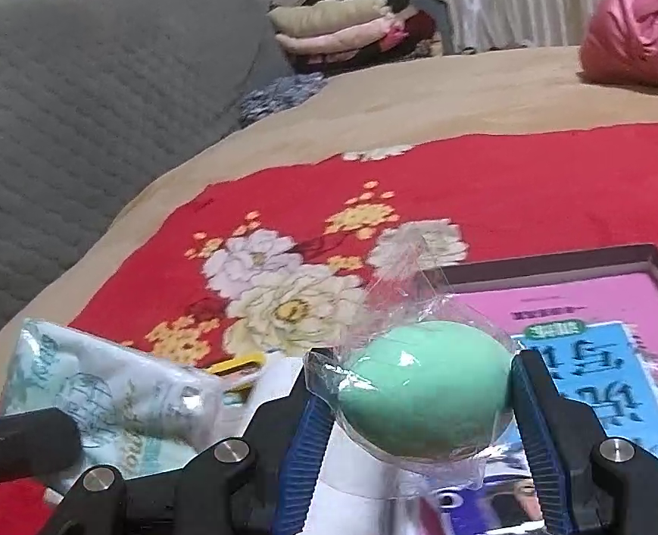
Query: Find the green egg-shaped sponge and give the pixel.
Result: <426, 395>
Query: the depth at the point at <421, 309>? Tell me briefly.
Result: I'd estimate 131 mm.
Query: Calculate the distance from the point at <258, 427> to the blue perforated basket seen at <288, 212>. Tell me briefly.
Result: I can't tell, because I don't see any blue perforated basket.
